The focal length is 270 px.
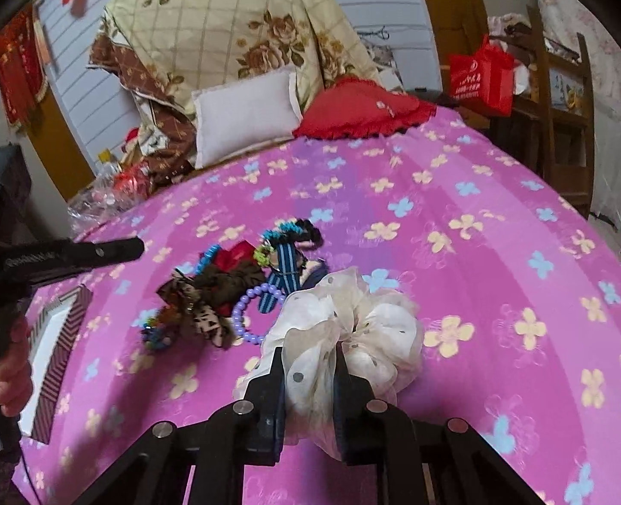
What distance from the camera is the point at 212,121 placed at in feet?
2.847

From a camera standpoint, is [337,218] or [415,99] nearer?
[337,218]

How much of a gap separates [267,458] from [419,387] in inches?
6.15

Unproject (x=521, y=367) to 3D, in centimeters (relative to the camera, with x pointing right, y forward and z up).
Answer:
(17.8, 15.2, -8.7)

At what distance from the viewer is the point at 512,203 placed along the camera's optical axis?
30.4 centimetres

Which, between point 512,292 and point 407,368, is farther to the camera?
point 512,292

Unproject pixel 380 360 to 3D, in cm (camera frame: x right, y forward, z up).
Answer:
(3.1, 10.5, -4.6)

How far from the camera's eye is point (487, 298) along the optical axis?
0.693ft

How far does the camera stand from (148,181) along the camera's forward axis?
0.883 meters

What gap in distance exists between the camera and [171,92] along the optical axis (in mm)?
816

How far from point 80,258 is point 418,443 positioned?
19.3cm

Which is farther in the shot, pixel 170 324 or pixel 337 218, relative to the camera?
pixel 337 218

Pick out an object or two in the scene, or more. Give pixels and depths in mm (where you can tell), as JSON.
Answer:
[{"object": "white dotted scrunchie", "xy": [355, 327], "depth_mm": 128}, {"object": "striped open box", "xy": [56, 349]}, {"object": "purple bead bracelet", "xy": [238, 314]}]

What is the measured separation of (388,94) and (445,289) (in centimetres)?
63.1

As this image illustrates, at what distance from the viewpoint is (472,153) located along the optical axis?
0.441 m

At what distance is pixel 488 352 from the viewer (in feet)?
0.567

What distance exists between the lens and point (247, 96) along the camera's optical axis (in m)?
0.852

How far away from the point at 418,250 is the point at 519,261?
0.124 metres
